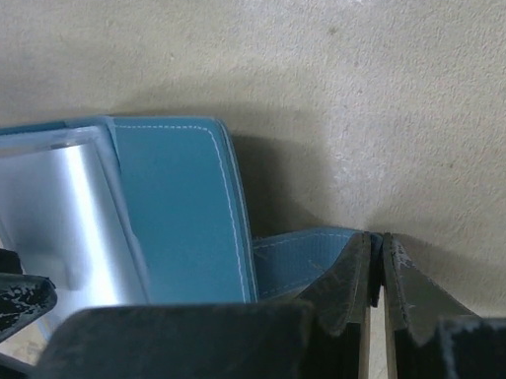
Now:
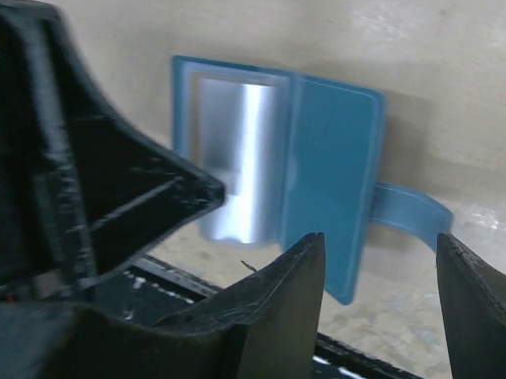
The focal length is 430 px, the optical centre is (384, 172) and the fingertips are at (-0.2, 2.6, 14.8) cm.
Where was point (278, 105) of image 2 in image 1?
[99, 164]
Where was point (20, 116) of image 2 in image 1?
out of view
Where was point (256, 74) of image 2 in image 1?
[57, 133]
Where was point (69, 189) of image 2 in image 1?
out of view
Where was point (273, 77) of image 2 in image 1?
[79, 131]
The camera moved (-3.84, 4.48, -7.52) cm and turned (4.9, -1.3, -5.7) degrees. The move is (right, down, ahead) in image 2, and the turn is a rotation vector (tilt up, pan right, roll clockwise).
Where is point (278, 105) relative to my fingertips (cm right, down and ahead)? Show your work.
In image 1: (99, 164)
Lens distortion: small
Without the rotation = (99, 164) rotated by (-4.9, 1.3, 5.7) degrees = (113, 173)
Shift in x = 113 - 278 = -165 px
Pixels from centre = 113 - 384 = -271 px
Depth = (focal length * move right - pixels from centre * move ahead) / shift = (430 * (-3.84) - (-271) * (-7.52)) / (-165) = (-1651.2 - 2037.92) / (-165) = -3689.12 / (-165) = 22.4 cm
Right of the camera = (x - centre x) * depth / focal length = (278 - 384) * 22.4 / 430 = -5.5 cm
Down from the camera = (y - centre y) * depth / focal length = (105 - 172) * 22.4 / 430 = -3.5 cm
Offset = (right, down, depth) - fingertips = (-5.5, -3.5, 22.4) - (-0.2, 2.6, 14.8) = (-5.3, -6.1, 7.6) cm
Between the fingers? no
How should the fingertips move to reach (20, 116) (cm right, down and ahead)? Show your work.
In image 1: out of view, so can't triangulate
Depth by eye: about 13.6 cm
Right of the camera: about -11.7 cm
Down from the camera: about -1.8 cm
Offset = (right, down, depth) - fingertips = (-11.7, -1.8, 13.6) - (-0.2, 2.6, 14.8) = (-11.5, -4.4, -1.2) cm
Between the fingers? no
